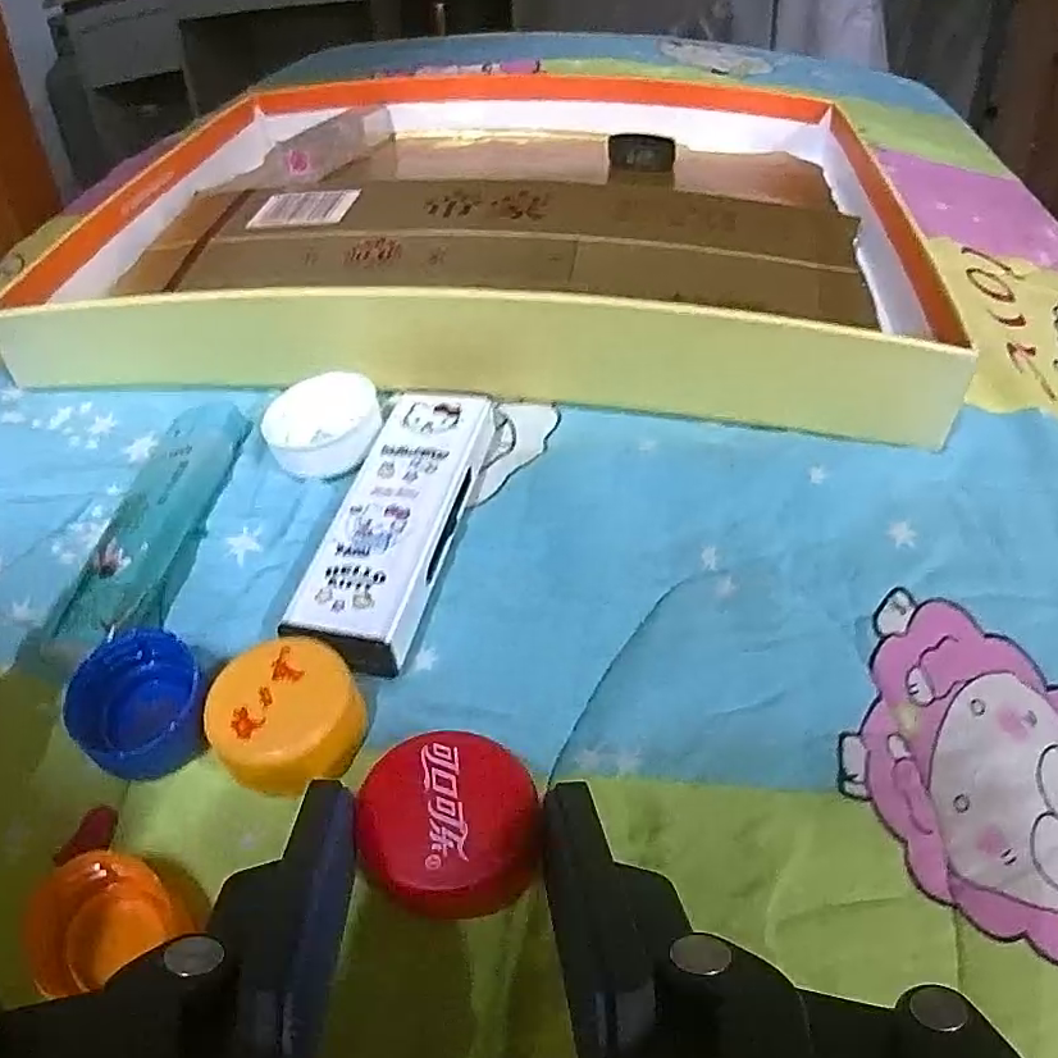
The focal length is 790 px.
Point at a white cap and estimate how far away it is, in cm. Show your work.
Location: (323, 424)
Opposite edges: (274, 457), (378, 394)
Span in the image = √((378 - 274)² + (457 - 394)²) = 122 px
Physical span ≈ 3.1 cm
Depth = focal length · physical span / span in the image = 790 · 3.1 / 122 = 20.1 cm
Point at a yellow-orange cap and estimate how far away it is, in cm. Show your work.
Location: (284, 716)
Opposite edges: (208, 751), (357, 685)
Span in the image = √((357 - 208)² + (751 - 685)²) = 163 px
Physical span ≈ 3.0 cm
Depth = focal length · physical span / span in the image = 790 · 3.0 / 163 = 14.5 cm
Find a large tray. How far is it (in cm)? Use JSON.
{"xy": [470, 350], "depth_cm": 19.7}
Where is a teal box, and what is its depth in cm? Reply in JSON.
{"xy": [163, 529], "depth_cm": 17.8}
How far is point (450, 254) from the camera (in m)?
0.258
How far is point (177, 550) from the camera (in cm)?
18.1
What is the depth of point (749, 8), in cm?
155.3
